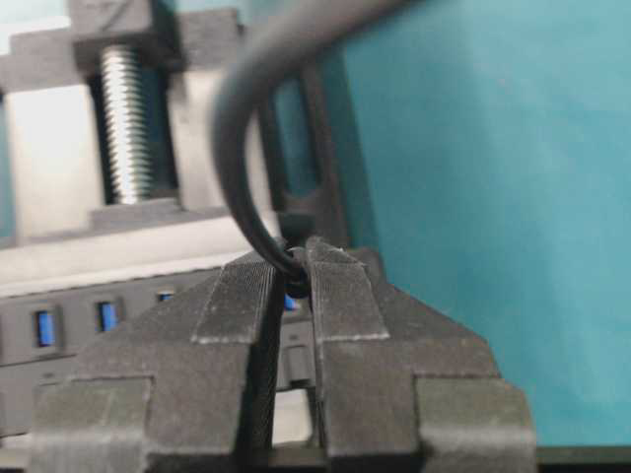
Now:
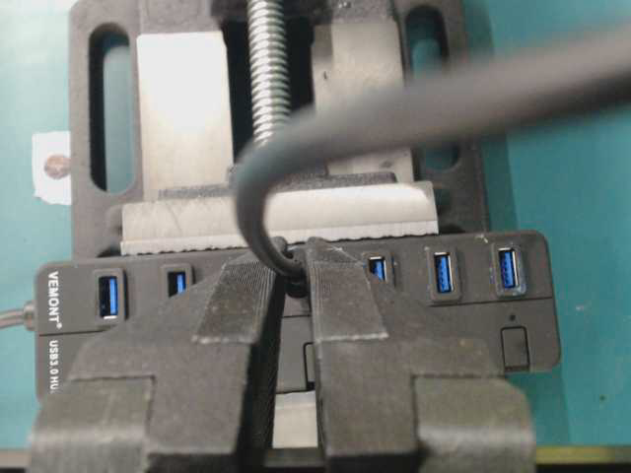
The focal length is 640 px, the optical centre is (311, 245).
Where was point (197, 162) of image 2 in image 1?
[68, 207]
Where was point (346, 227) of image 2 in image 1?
[196, 258]
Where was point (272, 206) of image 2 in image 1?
[130, 244]
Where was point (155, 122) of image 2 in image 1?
[27, 173]
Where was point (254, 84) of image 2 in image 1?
[110, 131]
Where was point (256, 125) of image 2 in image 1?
[114, 169]
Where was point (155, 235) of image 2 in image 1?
[23, 277]
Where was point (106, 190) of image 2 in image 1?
out of view
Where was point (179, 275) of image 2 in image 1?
[45, 313]
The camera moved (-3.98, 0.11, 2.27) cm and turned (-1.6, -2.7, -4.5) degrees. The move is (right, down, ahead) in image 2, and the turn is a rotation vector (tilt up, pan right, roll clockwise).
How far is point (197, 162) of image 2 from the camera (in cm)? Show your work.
Match in image 1: (68, 207)
Lens distortion: small
Without the rotation = (68, 207) rotated by (1.6, 2.7, 4.5) degrees = (106, 172)
Parallax in x = 106 - 197 = -91 px
Pixels from centre = 106 - 311 = -205 px
Depth = (focal length * move right - pixels from centre * move ahead) / parallax = (640 * (-3.98) - (-205) * 2.27) / (-91) = (-2547.2 - (-465.35)) / (-91) = -2081.85 / (-91) = 22.9 cm
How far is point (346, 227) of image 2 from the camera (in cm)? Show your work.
Match in image 1: (196, 258)
Lens distortion: small
Without the rotation = (196, 258) rotated by (1.6, 2.7, 4.5) degrees = (227, 232)
Parallax in x = 227 - 346 = -119 px
Pixels from centre = 227 - 311 = -84 px
Depth = (focal length * move right - pixels from centre * move ahead) / parallax = (640 * (-3.98) - (-84) * 2.27) / (-119) = (-2547.2 - (-190.68)) / (-119) = -2356.52 / (-119) = 19.8 cm
